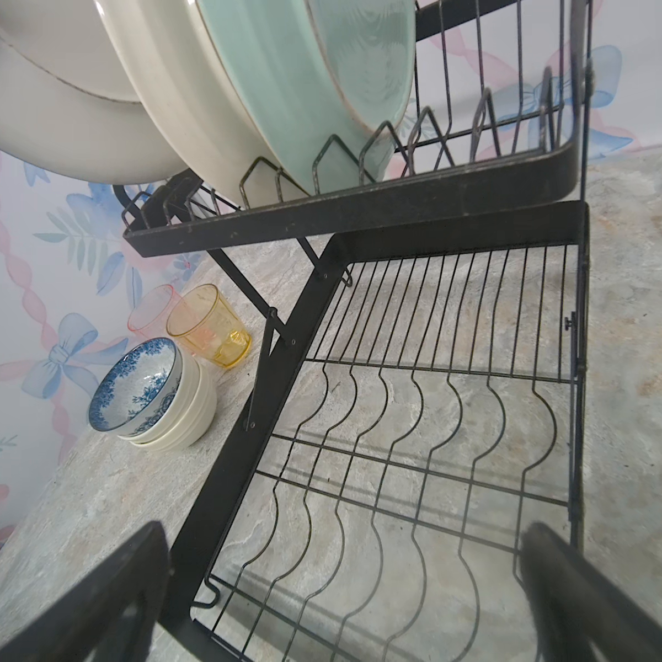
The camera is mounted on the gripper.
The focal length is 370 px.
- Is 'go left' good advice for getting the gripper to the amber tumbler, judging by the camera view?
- yes
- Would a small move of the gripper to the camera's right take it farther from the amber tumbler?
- yes
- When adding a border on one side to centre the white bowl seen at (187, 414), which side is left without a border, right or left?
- right
